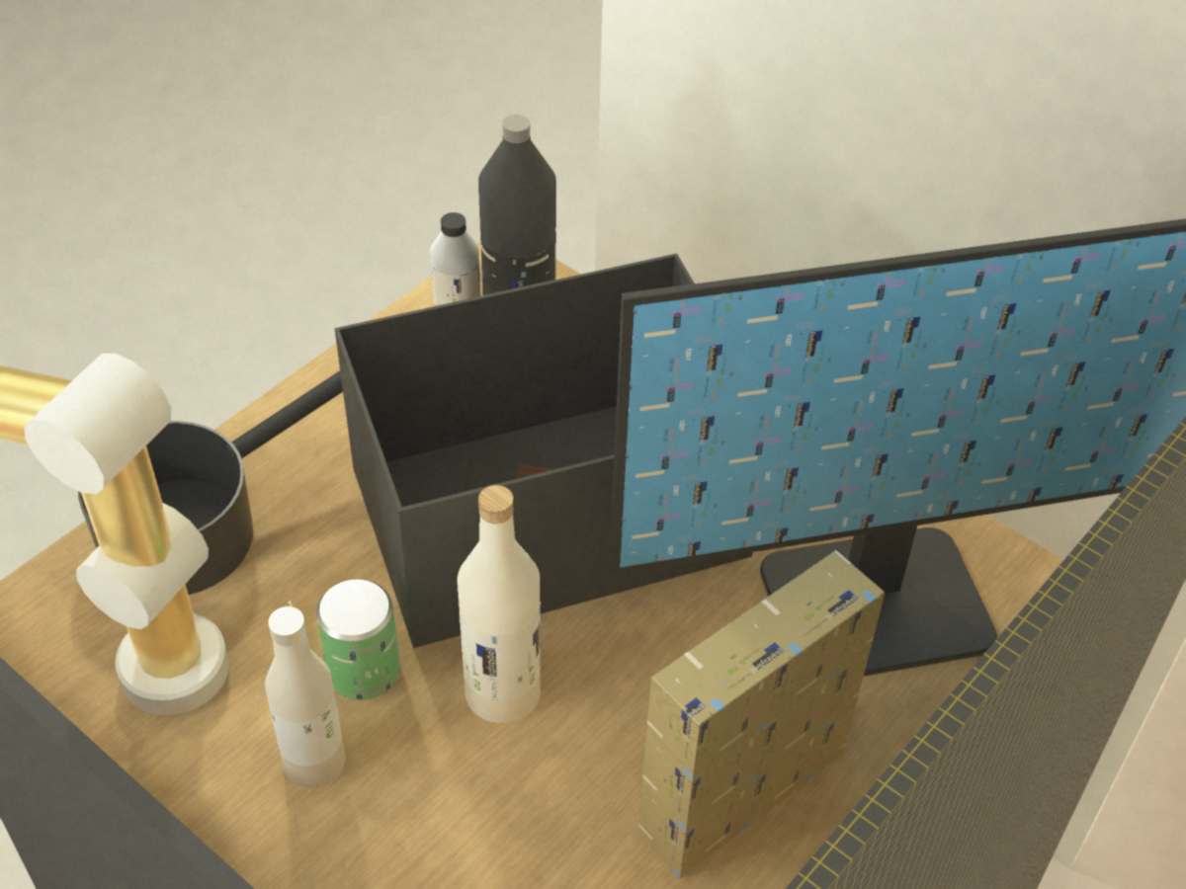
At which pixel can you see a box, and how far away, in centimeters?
(754, 711), 136.5 centimeters

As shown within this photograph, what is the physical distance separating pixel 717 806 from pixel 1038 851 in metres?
0.66

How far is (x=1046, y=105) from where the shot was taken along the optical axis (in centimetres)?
170.0

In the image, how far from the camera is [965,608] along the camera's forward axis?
170.3 cm

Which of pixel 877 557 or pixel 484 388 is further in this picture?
pixel 484 388

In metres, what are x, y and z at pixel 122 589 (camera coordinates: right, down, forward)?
(-0.425, 0.131, 1.459)

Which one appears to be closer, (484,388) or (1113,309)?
(1113,309)

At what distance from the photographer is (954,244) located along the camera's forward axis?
1896 millimetres

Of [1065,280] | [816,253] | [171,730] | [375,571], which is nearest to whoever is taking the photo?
[1065,280]

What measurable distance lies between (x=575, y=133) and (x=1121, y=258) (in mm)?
2385

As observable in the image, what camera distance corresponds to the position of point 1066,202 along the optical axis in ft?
5.75

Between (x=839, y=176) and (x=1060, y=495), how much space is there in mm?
527

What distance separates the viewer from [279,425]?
173.7 cm

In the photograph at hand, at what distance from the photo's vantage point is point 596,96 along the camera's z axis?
375.8cm

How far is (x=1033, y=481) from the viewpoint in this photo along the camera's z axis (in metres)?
1.60

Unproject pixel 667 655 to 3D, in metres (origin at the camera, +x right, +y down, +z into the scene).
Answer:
(0.077, 0.218, 1.667)

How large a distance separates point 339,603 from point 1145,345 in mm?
798

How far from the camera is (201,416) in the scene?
3.05 metres
